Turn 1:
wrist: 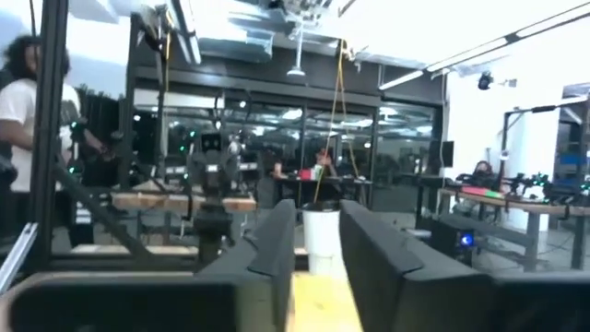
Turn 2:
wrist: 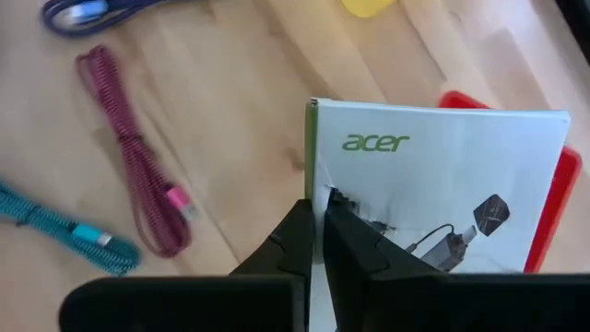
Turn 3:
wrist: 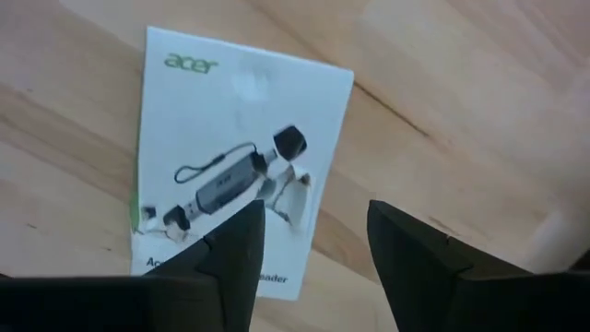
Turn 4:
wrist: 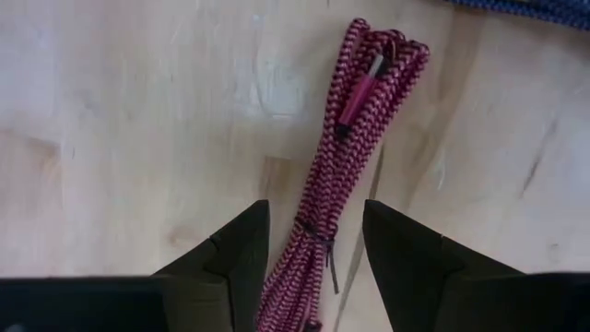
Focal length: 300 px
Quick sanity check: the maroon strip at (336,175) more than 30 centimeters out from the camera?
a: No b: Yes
a
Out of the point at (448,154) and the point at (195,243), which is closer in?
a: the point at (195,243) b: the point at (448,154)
b
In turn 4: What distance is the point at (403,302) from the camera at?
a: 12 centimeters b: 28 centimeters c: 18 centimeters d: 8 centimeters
d
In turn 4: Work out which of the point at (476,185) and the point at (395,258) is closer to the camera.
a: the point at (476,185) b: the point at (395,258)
b
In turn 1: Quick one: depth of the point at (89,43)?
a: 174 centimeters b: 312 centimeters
b
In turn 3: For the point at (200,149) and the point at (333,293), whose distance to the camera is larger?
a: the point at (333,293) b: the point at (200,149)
a
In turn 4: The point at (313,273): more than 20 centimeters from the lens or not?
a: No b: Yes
a
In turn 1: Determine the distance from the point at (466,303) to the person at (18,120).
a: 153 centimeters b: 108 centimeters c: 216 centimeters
c
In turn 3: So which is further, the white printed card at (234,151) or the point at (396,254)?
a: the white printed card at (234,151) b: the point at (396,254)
a
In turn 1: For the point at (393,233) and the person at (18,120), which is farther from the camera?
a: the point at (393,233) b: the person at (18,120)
b
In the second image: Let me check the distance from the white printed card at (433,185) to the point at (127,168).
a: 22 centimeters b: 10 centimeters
a
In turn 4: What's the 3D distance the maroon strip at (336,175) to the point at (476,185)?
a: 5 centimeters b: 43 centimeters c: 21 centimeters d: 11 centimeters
a
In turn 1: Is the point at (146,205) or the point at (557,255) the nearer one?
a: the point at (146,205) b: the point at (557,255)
a
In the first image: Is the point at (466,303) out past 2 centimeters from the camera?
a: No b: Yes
b
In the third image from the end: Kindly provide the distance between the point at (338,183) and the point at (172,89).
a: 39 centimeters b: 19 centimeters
b
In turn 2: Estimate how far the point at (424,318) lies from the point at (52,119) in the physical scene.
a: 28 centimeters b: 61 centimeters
a
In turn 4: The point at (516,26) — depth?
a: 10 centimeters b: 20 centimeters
a
